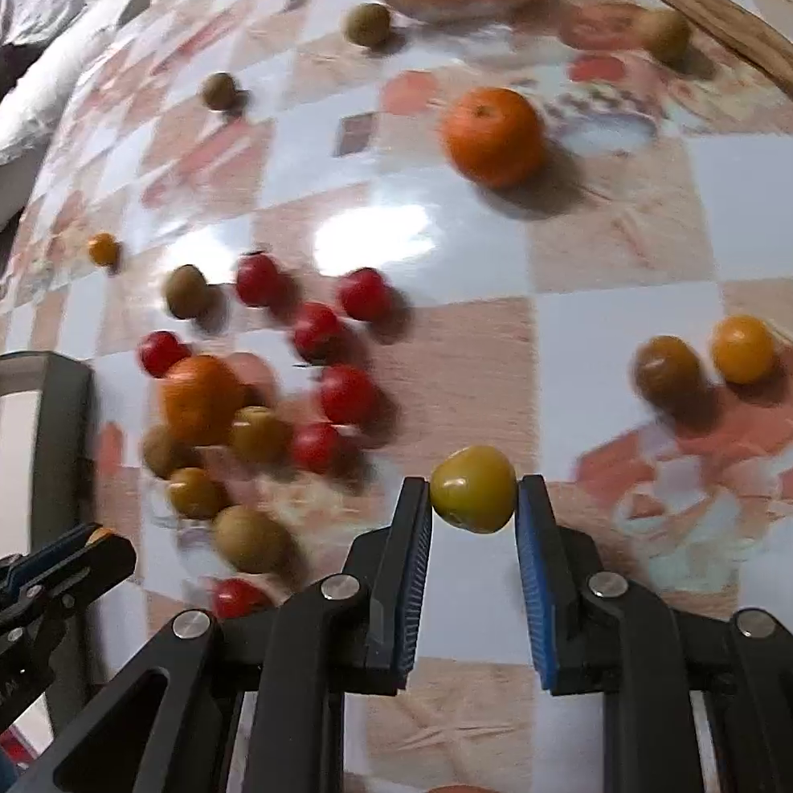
- Between the claim that the yellowish fruit located at (x=475, y=482) is further left than the small orange fruit located at (x=743, y=348) and the claim that the small orange fruit located at (x=743, y=348) is further left than the yellowish fruit located at (x=475, y=482), which is mistaken, the first claim or the second claim?
- The second claim
- After a left-right flip of the image, is the small orange fruit located at (x=743, y=348) to the left or right of the round brown fruit located at (x=251, y=541)?
- Left
- In a horizontally flipped copy of this image, which side of the yellowish fruit located at (x=475, y=482) would the round brown fruit located at (x=251, y=541) be on, right or left?
- Right
